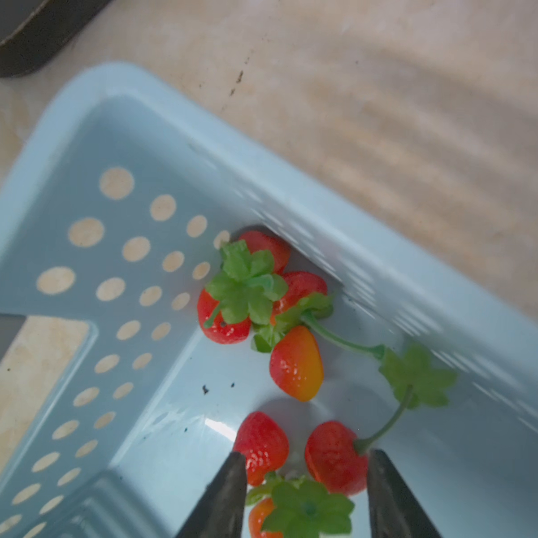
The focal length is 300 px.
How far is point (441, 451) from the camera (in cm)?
10.9
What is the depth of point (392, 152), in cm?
12.7
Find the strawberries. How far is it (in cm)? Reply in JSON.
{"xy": [296, 362], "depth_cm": 10.8}
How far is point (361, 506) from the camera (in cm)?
11.5
